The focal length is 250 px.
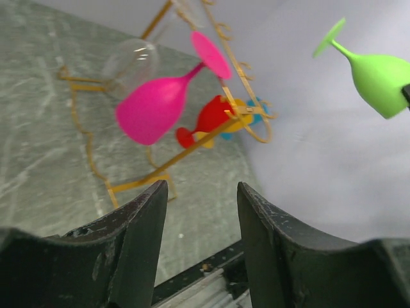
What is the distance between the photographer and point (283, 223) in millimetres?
82

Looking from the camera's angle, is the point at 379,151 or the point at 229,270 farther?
the point at 379,151

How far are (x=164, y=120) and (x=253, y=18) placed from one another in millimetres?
733

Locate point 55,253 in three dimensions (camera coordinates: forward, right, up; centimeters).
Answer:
(4.1, -2.4, -1.6)

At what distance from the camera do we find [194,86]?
0.912 metres

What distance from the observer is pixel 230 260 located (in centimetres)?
67.2

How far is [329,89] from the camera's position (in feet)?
2.593

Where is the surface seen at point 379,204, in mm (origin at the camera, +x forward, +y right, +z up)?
(727, 515, -143)

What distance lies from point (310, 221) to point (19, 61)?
3.024 ft

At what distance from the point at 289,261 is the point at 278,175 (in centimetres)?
89.7

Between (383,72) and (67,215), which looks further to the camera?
(67,215)

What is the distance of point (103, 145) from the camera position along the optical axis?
0.552 m

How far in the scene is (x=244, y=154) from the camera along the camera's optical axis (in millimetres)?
941

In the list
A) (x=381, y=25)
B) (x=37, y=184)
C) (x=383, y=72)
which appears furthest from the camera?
(x=381, y=25)

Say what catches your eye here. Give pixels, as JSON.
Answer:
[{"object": "clear glass", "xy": [131, 61]}]

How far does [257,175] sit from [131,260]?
89.1cm

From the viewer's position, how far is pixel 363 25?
723 mm

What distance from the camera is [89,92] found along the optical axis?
0.588m
